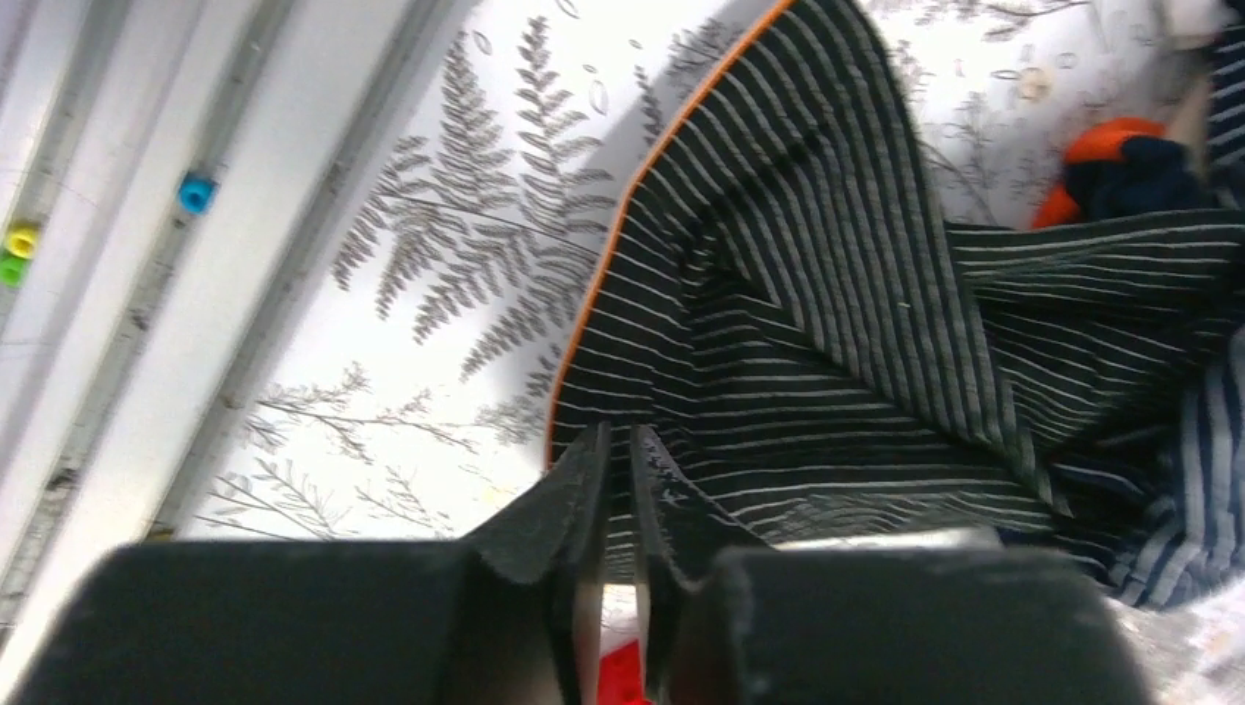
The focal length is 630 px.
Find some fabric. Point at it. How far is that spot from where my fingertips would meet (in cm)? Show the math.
Where the fingertips would meet: pixel (616, 439), depth: about 14.9 cm
Fabric: pixel (893, 370), depth: about 19.6 cm
Ahead = object depth - fingertip depth = 19.6 - 14.9 = 4.7 cm
Right of the fingertips: about 8.6 cm
Down from the fingertips: about -1.5 cm
Straight-line distance = sqrt(ahead^2 + right^2 + down^2) = sqrt(4.7^2 + 8.6^2 + (-1.5)^2) = 9.9 cm
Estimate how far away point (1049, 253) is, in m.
0.184
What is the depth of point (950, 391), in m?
0.199
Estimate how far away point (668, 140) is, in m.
0.165
